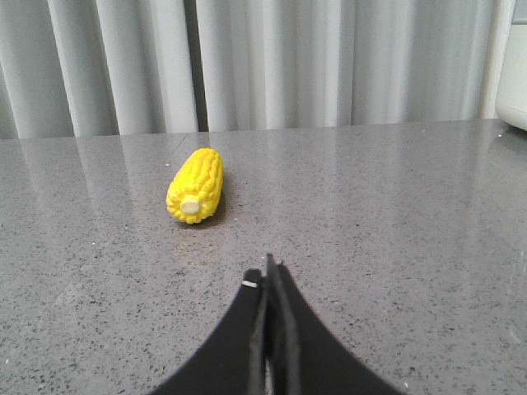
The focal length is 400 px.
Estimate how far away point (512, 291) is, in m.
0.275
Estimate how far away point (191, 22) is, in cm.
72.4
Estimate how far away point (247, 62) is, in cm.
74.9
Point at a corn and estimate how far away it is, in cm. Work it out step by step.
Pixel: (195, 186)
Endpoints: (174, 177), (222, 193)
Apparent size = sqrt((222 - 174)^2 + (193 - 177)^2) = 51 px
True size: about 5.0 cm
Distance from the camera = focal length * true size / apparent size = 400 * 5.0 / 51 = 39.2 cm
